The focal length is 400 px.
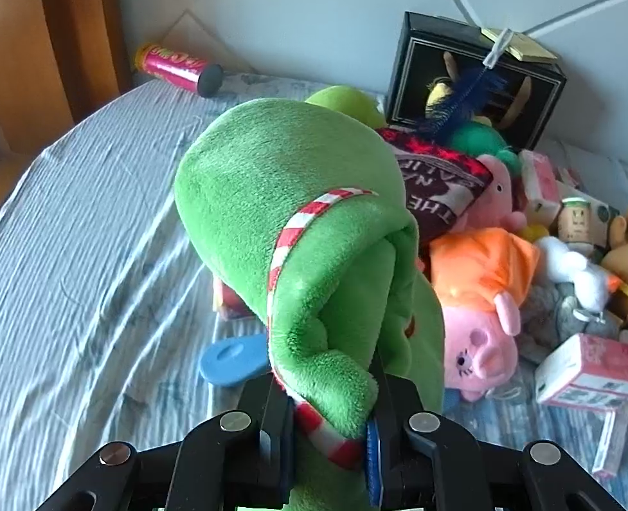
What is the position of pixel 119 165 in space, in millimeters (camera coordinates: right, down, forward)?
(-311, -141, 566)

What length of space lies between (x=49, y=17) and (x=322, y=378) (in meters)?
0.867

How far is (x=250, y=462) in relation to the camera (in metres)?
0.074

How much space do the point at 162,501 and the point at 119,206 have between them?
52.5cm

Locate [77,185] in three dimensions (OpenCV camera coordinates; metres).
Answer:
(-0.372, -0.107, 0.536)

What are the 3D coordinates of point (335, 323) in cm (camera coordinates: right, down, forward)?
(0.5, 1.7, 9.7)

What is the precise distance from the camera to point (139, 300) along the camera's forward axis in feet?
1.411

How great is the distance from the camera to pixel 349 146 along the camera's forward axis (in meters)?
0.121

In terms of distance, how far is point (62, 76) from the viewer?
662 mm

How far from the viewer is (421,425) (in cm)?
7.9

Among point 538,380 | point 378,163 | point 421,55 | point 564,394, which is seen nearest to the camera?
point 378,163

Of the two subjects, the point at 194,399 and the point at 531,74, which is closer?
the point at 194,399

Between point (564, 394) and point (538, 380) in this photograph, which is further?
point (538, 380)

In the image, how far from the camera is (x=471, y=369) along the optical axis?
13.89 inches

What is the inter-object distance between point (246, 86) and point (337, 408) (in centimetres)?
74.6

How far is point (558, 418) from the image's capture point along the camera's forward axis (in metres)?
0.373

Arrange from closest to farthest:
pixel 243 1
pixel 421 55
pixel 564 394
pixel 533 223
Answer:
pixel 564 394, pixel 533 223, pixel 421 55, pixel 243 1

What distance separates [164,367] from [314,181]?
0.351 meters

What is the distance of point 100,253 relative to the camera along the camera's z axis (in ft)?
1.531

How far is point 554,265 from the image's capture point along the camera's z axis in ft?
1.335

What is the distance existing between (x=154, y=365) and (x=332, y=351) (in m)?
0.355

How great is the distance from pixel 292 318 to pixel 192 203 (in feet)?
0.179

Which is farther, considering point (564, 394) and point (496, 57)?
point (496, 57)
